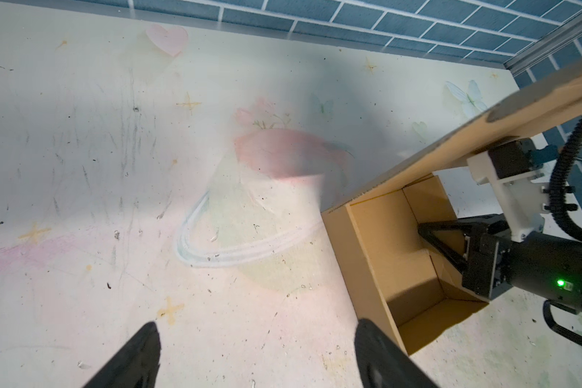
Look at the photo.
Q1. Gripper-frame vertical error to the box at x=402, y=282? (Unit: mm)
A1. down: 158 mm

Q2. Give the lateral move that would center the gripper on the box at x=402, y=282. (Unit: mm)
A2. right: 196 mm

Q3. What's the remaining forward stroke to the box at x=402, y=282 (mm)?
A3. approximately 173 mm

